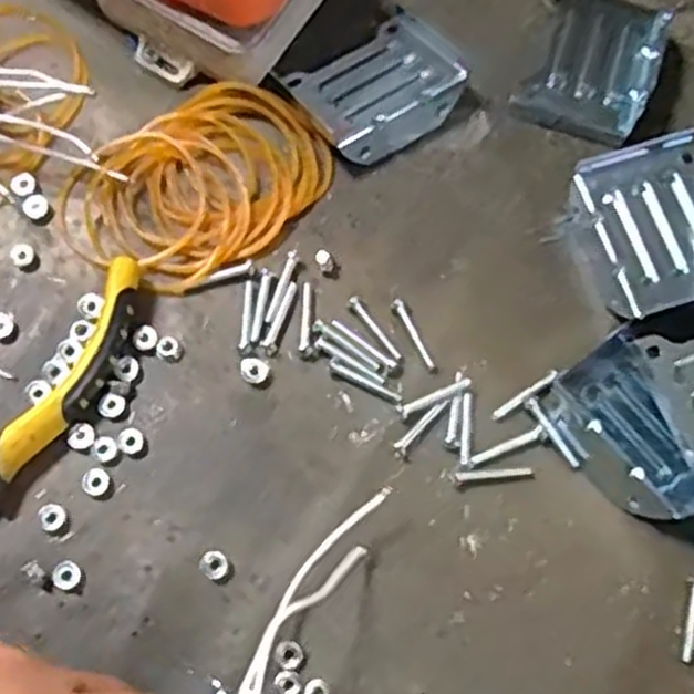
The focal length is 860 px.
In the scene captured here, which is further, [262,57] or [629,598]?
[262,57]

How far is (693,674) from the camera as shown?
285mm

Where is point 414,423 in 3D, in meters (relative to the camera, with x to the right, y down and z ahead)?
(0.023, 0.027, 0.301)

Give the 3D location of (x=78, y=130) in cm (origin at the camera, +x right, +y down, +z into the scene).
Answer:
(-10.4, -8.2, 32.7)

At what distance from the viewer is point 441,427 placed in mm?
303

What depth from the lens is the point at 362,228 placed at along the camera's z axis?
0.33m

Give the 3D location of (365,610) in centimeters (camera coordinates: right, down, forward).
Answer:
(0.6, 8.7, 28.1)

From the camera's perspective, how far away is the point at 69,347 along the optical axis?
0.30 meters

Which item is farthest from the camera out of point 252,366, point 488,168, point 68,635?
point 488,168

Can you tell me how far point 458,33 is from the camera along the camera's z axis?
1.148 feet

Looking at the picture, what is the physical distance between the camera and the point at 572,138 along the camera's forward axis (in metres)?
0.34

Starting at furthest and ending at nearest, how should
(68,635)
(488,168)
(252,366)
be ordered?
(488,168) → (252,366) → (68,635)

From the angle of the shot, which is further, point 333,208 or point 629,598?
point 333,208

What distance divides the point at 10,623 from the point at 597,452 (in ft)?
0.68

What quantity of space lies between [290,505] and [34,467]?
0.291ft

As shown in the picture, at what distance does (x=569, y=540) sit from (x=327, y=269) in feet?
0.41

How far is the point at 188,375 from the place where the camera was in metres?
0.30

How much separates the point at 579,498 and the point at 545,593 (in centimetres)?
3.5

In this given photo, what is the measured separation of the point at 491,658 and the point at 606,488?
0.07 meters

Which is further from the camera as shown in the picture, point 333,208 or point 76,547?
point 333,208

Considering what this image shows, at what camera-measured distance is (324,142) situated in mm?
331

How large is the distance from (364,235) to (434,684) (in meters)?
0.16

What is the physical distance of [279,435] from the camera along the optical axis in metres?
0.30
